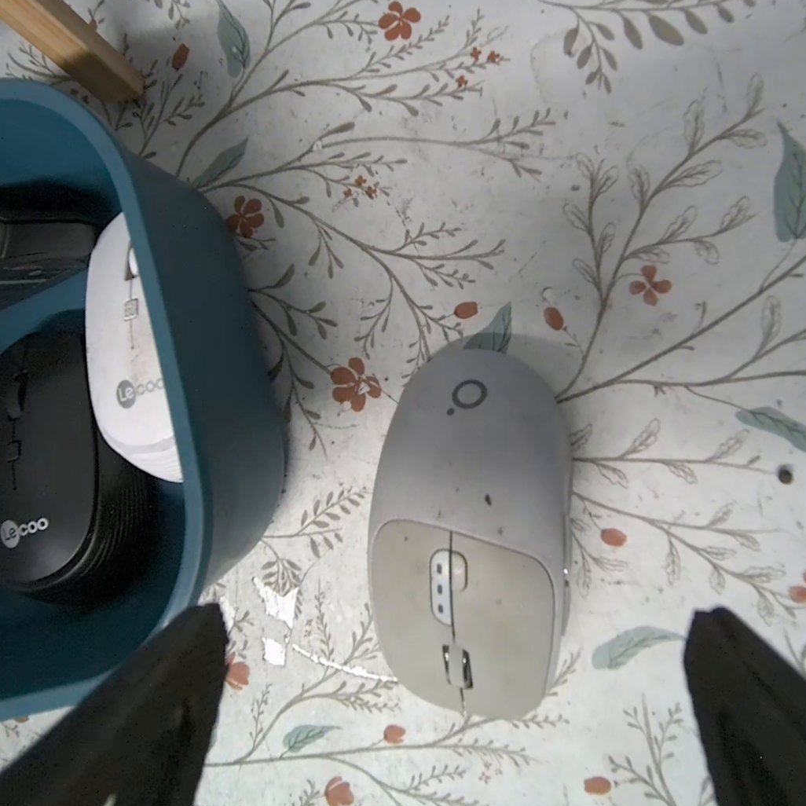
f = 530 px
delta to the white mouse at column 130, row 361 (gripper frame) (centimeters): 11.4 left; 0.1 up; 9.2 forward
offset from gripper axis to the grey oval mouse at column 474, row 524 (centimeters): 0.2 right; 2.3 down
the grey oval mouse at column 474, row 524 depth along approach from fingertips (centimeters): 4.8
